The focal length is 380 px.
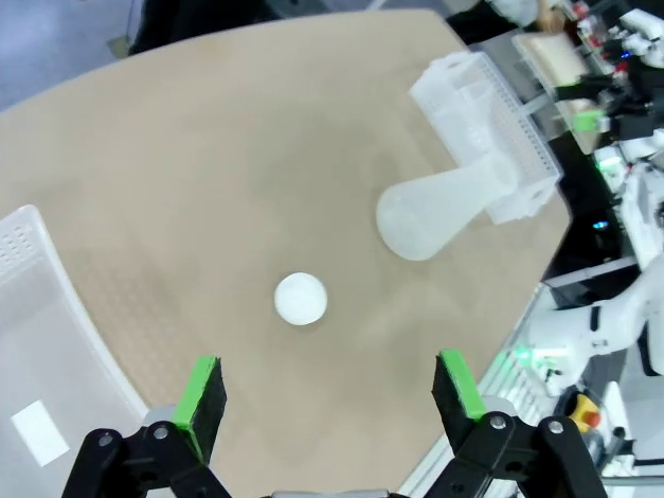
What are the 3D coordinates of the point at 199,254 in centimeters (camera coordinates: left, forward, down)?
(12.6, 35.1, 0.5)

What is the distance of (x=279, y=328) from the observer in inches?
14.59

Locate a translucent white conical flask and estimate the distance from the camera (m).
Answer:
(443, 207), 0.418 m

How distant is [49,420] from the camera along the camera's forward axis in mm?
233

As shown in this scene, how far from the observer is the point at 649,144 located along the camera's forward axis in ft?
4.079

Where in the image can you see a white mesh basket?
(35, 345)

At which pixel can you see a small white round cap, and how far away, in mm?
[300,297], 383 mm

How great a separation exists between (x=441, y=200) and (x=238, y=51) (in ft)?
1.049

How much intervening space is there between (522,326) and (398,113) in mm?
552

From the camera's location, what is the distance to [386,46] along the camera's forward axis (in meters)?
0.608

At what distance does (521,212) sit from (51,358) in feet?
2.069

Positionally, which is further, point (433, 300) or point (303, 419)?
point (433, 300)

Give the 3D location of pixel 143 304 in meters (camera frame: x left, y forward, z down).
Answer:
(0.168, 0.312, 0.049)

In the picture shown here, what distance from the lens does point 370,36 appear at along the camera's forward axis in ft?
1.953

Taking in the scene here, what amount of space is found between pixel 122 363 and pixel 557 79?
1883 millimetres

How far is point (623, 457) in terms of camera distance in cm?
81.3

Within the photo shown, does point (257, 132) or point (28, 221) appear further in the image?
point (257, 132)

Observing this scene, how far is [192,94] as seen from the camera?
1.296ft

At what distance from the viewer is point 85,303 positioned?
0.931 feet

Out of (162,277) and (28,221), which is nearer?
(28,221)
